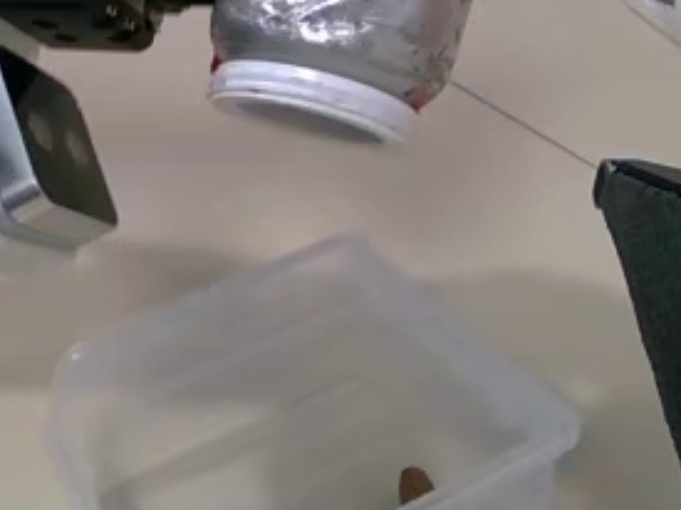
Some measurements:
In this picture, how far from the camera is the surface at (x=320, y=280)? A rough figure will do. ~34 cm
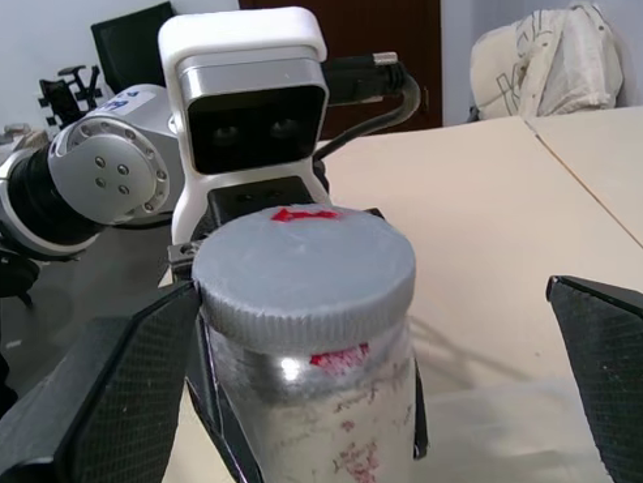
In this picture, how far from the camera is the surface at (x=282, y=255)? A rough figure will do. ~10 cm
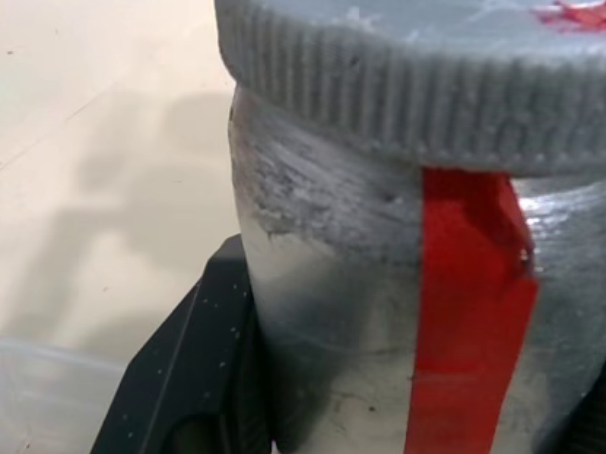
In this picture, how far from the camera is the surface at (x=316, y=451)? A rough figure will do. ~7 cm
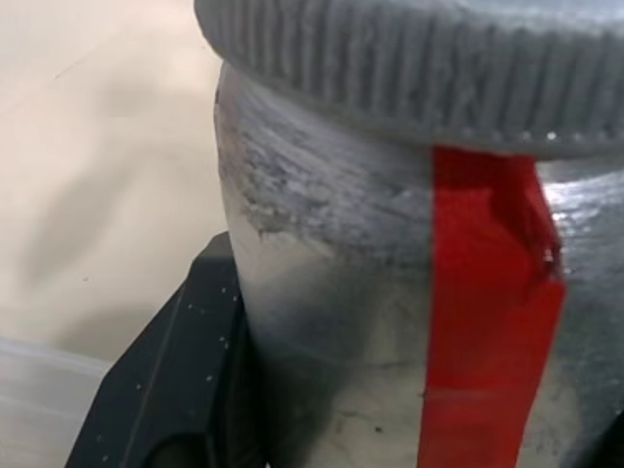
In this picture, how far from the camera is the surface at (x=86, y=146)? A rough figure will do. ~33 cm
